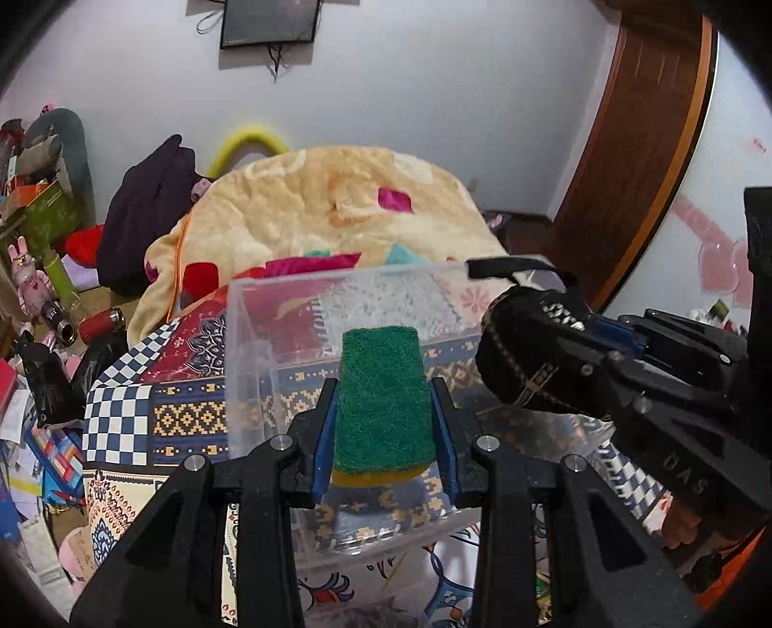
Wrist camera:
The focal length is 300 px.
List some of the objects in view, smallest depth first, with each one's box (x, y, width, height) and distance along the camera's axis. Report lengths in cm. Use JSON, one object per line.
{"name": "clear plastic container", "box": [225, 263, 377, 307], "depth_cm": 21.0}
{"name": "beige blanket", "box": [128, 146, 377, 200], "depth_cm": 61.1}
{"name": "yellow foam tube", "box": [207, 125, 83, 53], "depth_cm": 106.4}

